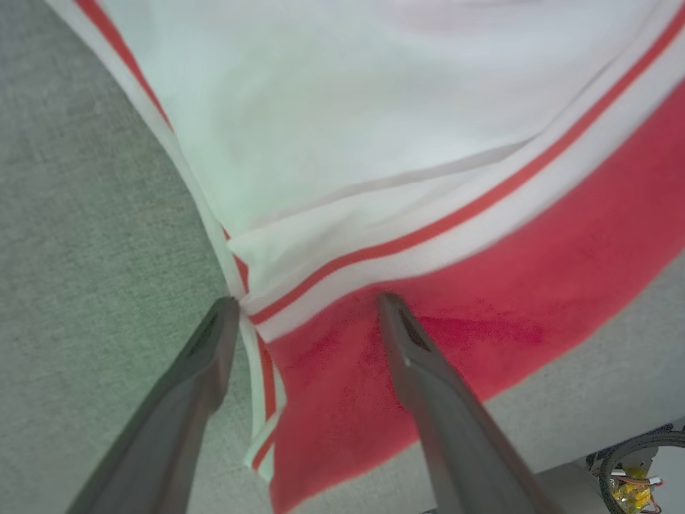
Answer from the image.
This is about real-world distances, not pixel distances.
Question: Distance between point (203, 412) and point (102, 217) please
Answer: 62 mm

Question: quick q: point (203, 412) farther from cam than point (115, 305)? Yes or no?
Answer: No

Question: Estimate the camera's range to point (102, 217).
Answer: 93 mm

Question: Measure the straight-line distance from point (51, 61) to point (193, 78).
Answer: 36 mm

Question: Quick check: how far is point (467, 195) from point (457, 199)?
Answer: 3 mm

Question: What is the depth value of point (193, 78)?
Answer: 85 mm

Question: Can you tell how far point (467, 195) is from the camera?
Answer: 108 mm

